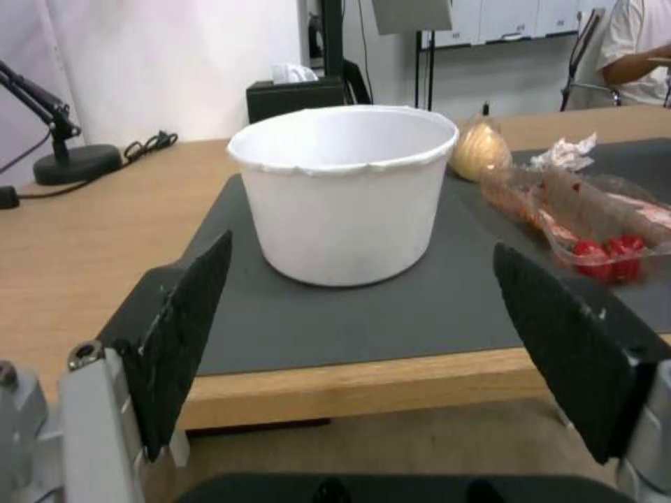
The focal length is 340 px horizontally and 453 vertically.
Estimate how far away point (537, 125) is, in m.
0.726
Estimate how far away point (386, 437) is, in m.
1.116
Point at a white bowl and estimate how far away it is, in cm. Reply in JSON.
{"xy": [343, 193], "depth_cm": 27.2}
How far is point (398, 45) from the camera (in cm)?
278.4
